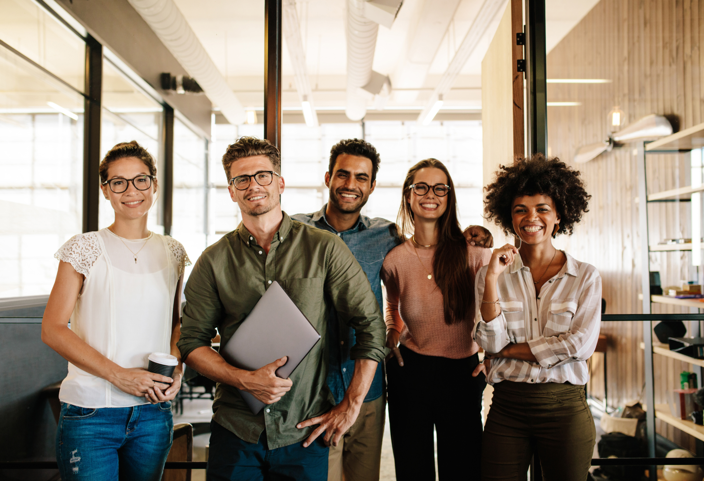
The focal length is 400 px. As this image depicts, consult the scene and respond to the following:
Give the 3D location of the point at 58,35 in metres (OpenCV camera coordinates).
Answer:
(-1.93, -1.35, 2.66)

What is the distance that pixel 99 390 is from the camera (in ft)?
4.46

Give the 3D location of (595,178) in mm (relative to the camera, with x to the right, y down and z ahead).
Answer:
(1632, -414, 2709)

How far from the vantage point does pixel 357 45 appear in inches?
167

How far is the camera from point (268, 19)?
6.97ft

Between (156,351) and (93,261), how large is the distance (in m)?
0.39

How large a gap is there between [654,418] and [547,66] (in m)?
2.30

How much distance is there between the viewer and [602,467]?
97.3 inches

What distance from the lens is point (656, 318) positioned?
2059 mm

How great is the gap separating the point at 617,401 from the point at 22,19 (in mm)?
4661

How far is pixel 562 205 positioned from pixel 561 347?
592 mm

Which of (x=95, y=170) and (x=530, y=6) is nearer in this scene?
(x=530, y=6)

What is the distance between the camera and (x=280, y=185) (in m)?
1.49

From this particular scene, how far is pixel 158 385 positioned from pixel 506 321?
127 centimetres

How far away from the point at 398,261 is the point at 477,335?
46 centimetres

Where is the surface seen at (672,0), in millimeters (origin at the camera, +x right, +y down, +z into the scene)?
(1911, -1431, 2412)

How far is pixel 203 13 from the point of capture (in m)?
2.51

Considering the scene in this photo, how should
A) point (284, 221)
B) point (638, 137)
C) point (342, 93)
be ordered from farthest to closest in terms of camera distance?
point (342, 93)
point (638, 137)
point (284, 221)

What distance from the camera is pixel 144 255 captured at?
150 cm

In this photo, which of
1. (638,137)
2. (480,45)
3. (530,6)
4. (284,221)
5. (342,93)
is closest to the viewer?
(284,221)

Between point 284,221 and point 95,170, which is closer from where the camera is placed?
point 284,221

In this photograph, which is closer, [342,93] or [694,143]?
[694,143]

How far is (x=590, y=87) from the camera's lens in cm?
279
